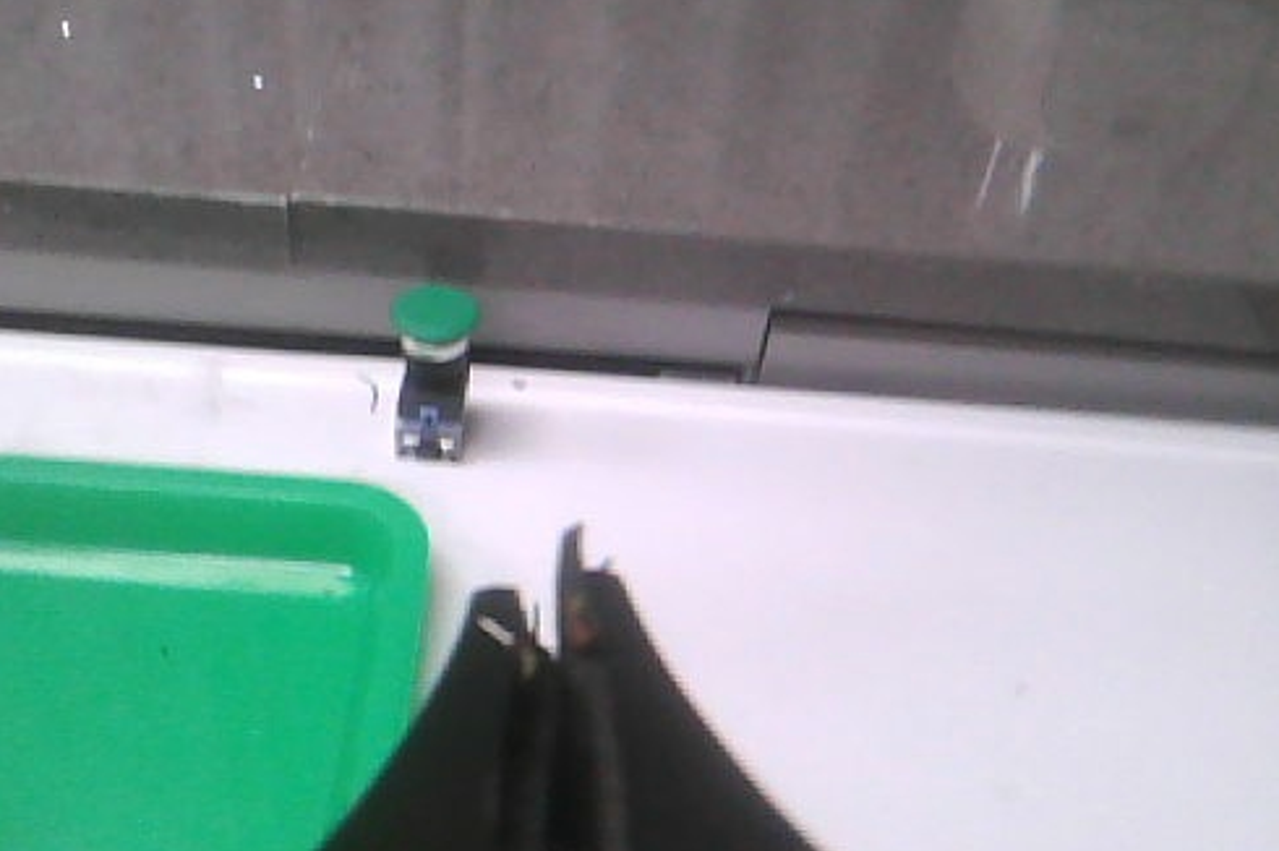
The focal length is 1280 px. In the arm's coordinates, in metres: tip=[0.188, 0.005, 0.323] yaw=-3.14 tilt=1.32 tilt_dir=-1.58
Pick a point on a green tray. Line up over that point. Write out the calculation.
Green tray: at (40, 713)
Going straight down, the gripper lands: below the image
Offset right in the image ~ -0.168 m
Offset up in the image ~ 0.218 m
Image right, in the arm's axes = (cos(yaw), sin(yaw)) = (cos(-3.14), sin(-3.14)) = (-1.000, -0.002)
Image up, in the arm's axes = (-sin(yaw), cos(yaw)) = (0.002, -1.000)
Move = offset right * image right + offset up * image up = -0.168 * (-1.000, -0.002) + 0.218 * (0.002, -1.000) = (0.168, -0.218) m
Target = tip + move = (0.188, 0.005) + (0.168, -0.218) = (0.356, -0.213) m
Length of the move = sqrt(0.168**2 + (-0.218)**2) = 0.275 m
Lined up to begin with (within 0.02 m)? 0.275 >= 0.02, so no
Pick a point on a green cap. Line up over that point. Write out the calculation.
Green cap: at (434, 314)
Going straight down, the gripper lands: below the image
Offset right in the image ~ -0.037 m
Offset up in the image ~ 0.368 m
Image right, in the arm's axes = (cos(yaw), sin(yaw)) = (cos(-3.14), sin(-3.14)) = (-1.000, -0.002)
Image up, in the arm's axes = (-sin(yaw), cos(yaw)) = (0.002, -1.000)
Move = offset right * image right + offset up * image up = -0.037 * (-1.000, -0.002) + 0.368 * (0.002, -1.000) = (0.038, -0.368) m
Target = tip + move = (0.188, 0.005) + (0.038, -0.368) = (0.226, -0.363) m
Length of the move = sqrt(0.038**2 + (-0.368)**2) = 0.370 m
Lined up to begin with (within 0.02 m)? 0.370 >= 0.02, so no
